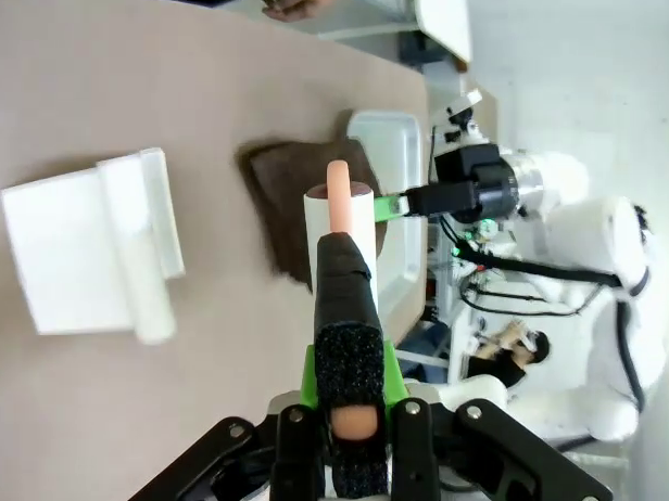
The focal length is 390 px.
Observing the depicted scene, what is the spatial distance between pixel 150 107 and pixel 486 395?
3.071 ft

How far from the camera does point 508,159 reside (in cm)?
41.2

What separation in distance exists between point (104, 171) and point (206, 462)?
0.164 metres

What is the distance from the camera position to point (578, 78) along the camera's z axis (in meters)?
2.996

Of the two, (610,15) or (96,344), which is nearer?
(96,344)

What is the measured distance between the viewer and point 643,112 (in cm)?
267.8

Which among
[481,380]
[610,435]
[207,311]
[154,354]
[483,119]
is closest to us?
[154,354]

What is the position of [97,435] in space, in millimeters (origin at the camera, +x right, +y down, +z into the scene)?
(-200, 152, 261)

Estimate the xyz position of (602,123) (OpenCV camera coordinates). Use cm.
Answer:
(251.8, -124.2, 298.1)

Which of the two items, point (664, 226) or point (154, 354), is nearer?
point (154, 354)

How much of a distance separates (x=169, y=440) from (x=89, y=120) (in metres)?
0.298

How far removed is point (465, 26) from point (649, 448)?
3.925 metres

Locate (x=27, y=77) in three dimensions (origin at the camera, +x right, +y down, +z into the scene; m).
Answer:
(-0.209, -0.121, 0.190)

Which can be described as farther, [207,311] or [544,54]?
[544,54]

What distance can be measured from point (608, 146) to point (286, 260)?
12.497 feet

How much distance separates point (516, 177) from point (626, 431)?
0.587 metres

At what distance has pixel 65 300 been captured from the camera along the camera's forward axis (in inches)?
8.45

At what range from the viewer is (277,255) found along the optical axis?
46.1 cm

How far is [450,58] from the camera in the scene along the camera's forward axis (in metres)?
3.434

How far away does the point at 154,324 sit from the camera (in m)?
0.213

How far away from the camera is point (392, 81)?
71.0cm

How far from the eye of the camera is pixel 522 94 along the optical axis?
3.371m

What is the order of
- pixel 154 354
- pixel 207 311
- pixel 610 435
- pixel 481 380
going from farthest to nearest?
pixel 481 380
pixel 610 435
pixel 207 311
pixel 154 354
